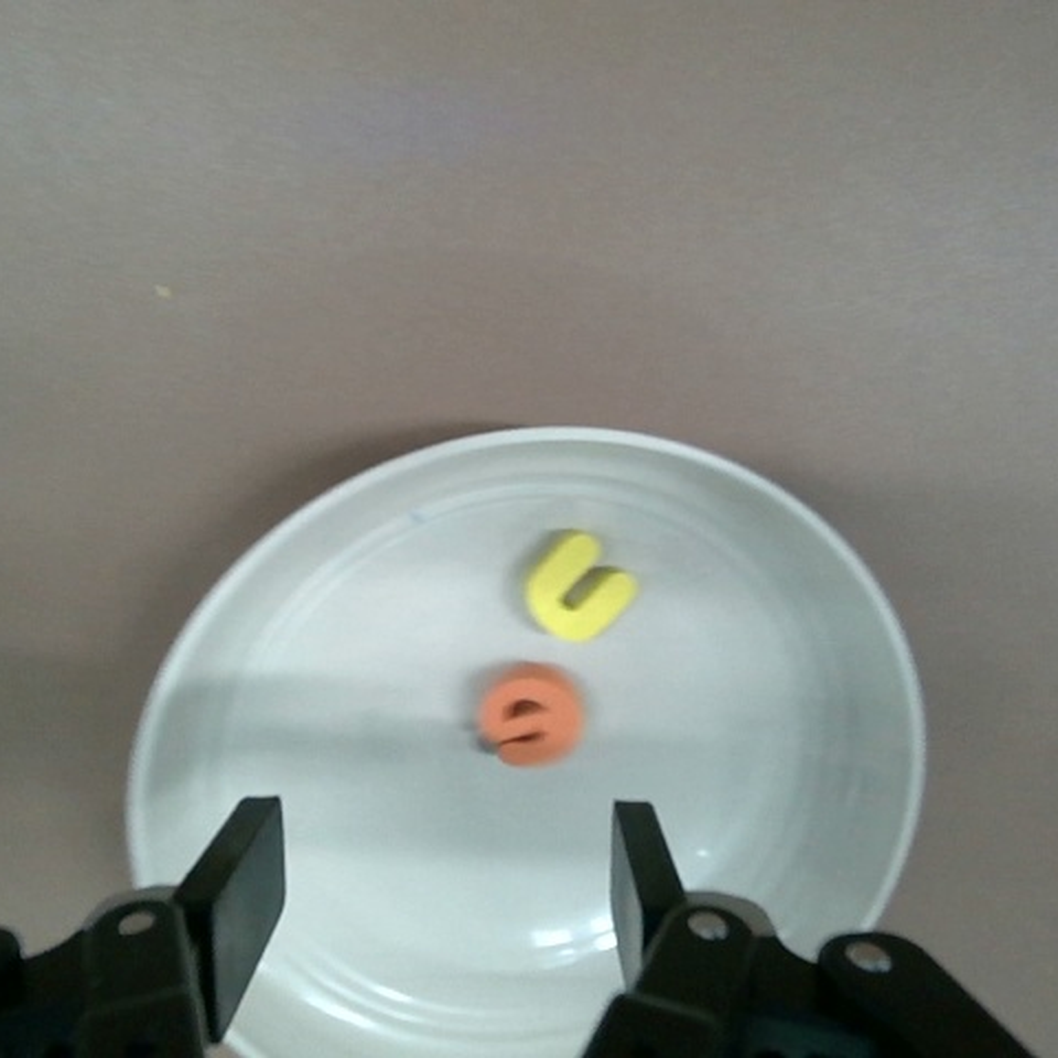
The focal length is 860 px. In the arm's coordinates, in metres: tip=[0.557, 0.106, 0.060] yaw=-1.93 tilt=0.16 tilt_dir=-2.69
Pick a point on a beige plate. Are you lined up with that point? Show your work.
Beige plate: pixel (765, 664)
Spot straight below the gripper: (436, 707)
Gap right in the image ≈ 0.089 m
Gap up in the image ≈ 0.008 m
Image right, in the arm's axes = (cos(yaw), sin(yaw)) = (cos(-1.93), sin(-1.93)) = (-0.352, -0.936)
Image up, in the arm's axes = (-sin(yaw), cos(yaw)) = (0.936, -0.352)
Move = gap right · image right + gap up · image up = 0.089 · (-0.352, -0.936) + 0.008 · (0.936, -0.352) = (-0.024, -0.086) m
New position = tip + move = (0.557, 0.106) + (-0.024, -0.086) = (0.533, 0.020) m
Distance to move = √((-0.024)² + (-0.086)²) = 0.089 m
Lined up (within 0.02 m)? 0.089 ≥ 0.02, so no
